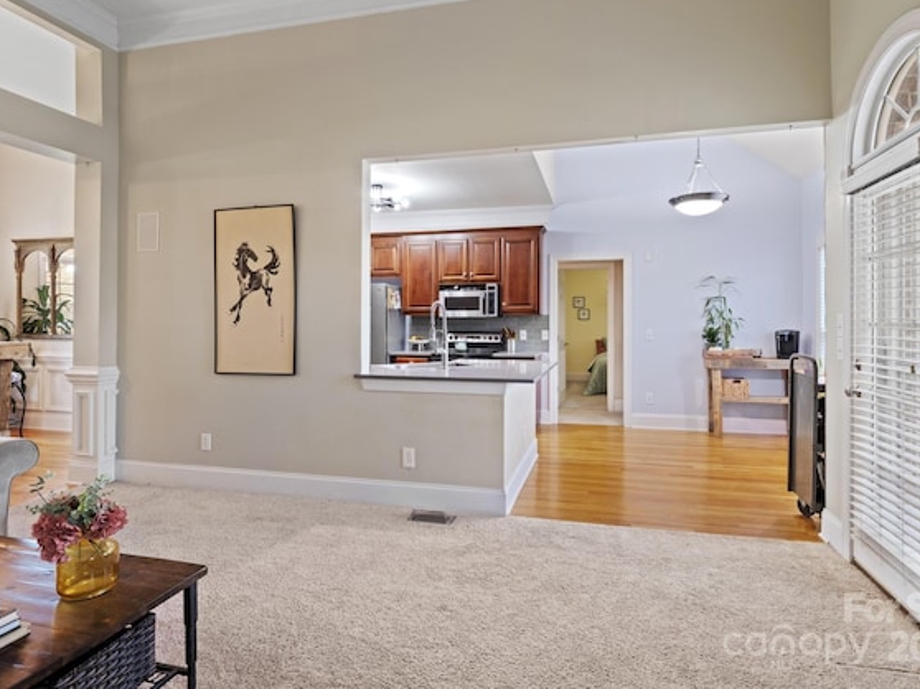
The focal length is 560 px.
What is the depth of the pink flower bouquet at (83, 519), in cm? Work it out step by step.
Edge pixels: (29, 512), (127, 512)
True size ≈ 26.9 cm
Size in pixels = 127 − 29 = 98 px
Distance = focal length × true size ÷ size in pixels = 560 × 26.9 ÷ 98 = 153.7 cm
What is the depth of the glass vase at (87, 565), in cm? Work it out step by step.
Edge pixels: (55, 569), (119, 569)
True size ≈ 17.5 cm
Size in pixels = 119 − 55 = 64 px
Distance = focal length × true size ÷ size in pixels = 560 × 17.5 ÷ 64 = 153.1 cm
